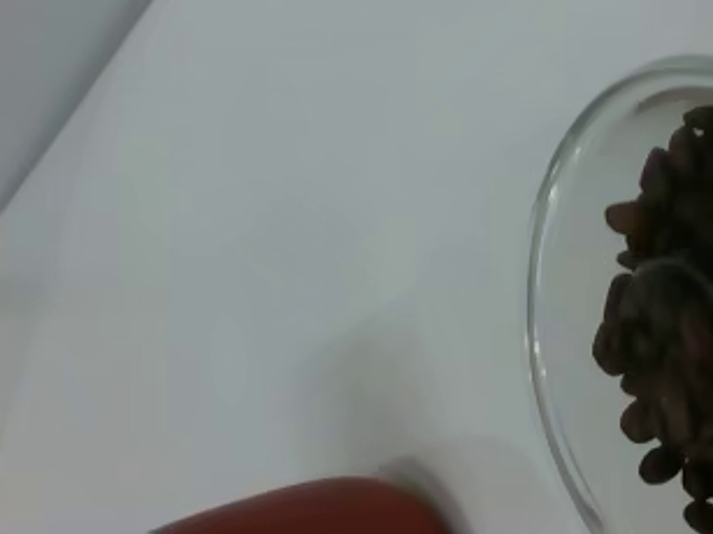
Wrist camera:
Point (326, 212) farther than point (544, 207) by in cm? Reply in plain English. In this image, point (326, 212) is behind point (544, 207) by roughly 24.8 cm.
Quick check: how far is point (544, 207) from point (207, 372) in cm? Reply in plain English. The vector from point (544, 207) to point (207, 372) has a length of 37.5 cm.
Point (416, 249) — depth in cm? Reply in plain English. The image puts point (416, 249) at a depth of 43.6 cm.
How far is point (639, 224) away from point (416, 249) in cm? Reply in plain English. Point (416, 249) lies at a distance from point (639, 224) of about 20.2 cm.
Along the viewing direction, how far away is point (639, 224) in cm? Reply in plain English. The estimated depth of point (639, 224) from the camera is 23.6 cm.
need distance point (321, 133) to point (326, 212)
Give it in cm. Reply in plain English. Point (321, 133) and point (326, 212) sit about 2.7 cm from each other.
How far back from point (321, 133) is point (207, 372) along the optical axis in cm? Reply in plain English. Subtracting the depth of point (321, 133) from that of point (207, 372) gives 11.0 cm.
